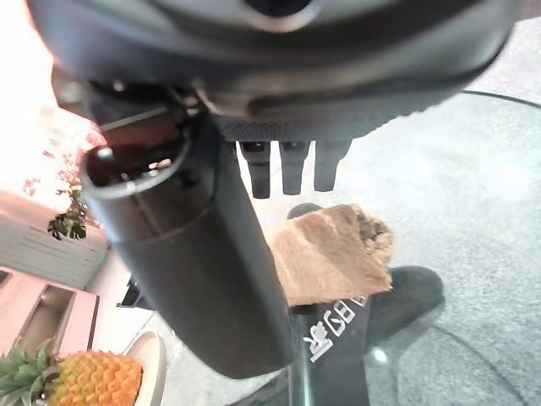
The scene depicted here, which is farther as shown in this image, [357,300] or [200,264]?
[357,300]

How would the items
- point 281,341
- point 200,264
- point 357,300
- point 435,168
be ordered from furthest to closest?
1. point 435,168
2. point 357,300
3. point 281,341
4. point 200,264

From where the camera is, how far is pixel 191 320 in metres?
0.075

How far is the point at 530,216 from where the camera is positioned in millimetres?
415

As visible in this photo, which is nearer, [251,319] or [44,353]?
[251,319]

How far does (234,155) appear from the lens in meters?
0.079

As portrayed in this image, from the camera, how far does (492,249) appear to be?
0.434 meters

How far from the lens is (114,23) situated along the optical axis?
41mm

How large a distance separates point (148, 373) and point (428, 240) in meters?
0.575

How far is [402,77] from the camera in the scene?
5.3 centimetres

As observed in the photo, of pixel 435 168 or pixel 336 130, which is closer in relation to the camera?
pixel 336 130

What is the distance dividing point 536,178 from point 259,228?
23.01 inches

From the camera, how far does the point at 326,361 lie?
0.736 feet

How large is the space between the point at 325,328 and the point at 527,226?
42.3 cm

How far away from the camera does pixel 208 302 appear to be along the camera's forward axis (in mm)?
72

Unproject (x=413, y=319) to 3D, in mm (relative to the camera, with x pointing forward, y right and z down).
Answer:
(465, 268, 202)

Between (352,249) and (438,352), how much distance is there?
364 mm

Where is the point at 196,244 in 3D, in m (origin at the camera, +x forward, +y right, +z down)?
(0.062, -0.017, 0.009)

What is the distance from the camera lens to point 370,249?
8.35 inches

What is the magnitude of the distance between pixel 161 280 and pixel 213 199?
0.026m

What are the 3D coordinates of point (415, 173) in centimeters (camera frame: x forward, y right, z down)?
(61.9, 35.9, -8.5)

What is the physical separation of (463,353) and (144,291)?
51.8 centimetres

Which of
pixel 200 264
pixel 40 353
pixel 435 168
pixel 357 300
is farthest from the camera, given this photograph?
pixel 435 168
